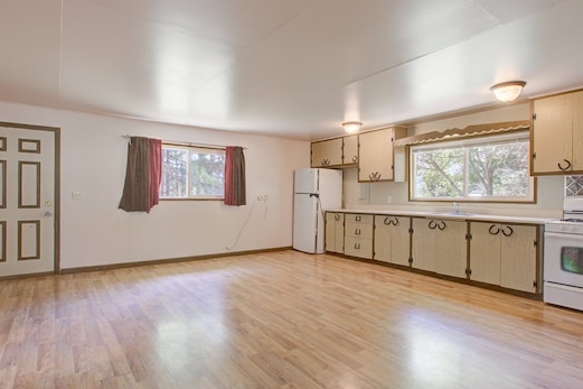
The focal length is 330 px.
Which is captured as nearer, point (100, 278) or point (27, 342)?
point (27, 342)

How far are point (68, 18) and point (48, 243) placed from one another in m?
3.63

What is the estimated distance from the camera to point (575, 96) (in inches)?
136

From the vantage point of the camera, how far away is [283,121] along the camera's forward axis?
5.31 m

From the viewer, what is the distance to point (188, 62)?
117 inches

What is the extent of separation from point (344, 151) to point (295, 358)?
4558mm

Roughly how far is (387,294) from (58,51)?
158 inches

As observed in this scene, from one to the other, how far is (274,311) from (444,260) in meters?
2.56

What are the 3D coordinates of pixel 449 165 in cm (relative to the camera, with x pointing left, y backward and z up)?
(-248, -507, 45)

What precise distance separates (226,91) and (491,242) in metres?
3.68

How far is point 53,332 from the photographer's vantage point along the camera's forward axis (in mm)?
2854

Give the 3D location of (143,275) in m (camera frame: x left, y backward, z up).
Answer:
(2.13, -4.83, -1.17)

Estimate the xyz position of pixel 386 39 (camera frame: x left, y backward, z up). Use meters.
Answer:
(-0.72, -2.46, 1.16)

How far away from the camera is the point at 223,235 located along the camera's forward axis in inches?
242

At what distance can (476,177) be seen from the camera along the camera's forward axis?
186 inches

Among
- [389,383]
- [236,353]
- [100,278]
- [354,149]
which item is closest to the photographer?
[389,383]

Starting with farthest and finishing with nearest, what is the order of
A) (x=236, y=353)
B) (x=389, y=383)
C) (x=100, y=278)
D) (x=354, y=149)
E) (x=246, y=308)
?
(x=354, y=149) → (x=100, y=278) → (x=246, y=308) → (x=236, y=353) → (x=389, y=383)

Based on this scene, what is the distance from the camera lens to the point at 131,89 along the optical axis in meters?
3.78

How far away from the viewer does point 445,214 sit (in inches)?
179

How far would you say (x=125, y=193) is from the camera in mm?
5156

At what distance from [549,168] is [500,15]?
7.77ft

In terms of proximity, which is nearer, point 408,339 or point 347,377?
point 347,377

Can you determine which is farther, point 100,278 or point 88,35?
point 100,278
